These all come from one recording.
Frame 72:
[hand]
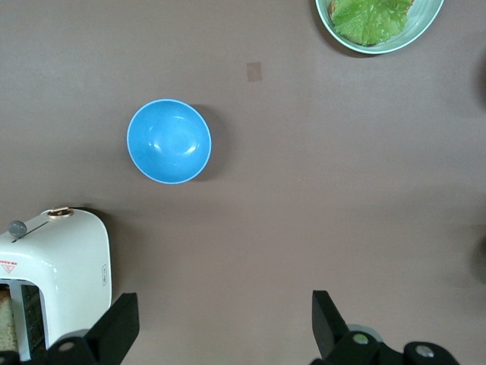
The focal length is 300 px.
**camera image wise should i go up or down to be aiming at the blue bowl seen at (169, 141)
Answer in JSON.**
{"estimate": "up"}

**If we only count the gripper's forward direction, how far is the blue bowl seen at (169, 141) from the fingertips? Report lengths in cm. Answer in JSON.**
{"estimate_cm": 36.4}

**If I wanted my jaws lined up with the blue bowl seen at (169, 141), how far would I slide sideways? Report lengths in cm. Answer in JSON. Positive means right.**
{"right_cm": -12.4}

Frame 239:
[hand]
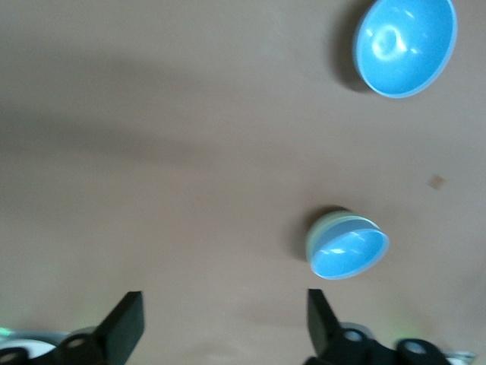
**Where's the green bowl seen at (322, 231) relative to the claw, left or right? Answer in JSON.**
{"estimate": "right"}

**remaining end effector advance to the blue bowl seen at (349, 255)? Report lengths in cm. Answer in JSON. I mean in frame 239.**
{"estimate_cm": 36.9}

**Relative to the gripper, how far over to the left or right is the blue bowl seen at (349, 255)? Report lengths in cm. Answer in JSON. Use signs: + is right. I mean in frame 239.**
{"right_cm": 20.2}

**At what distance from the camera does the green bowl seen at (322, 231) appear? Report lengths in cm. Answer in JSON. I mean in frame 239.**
{"estimate_cm": 49.5}

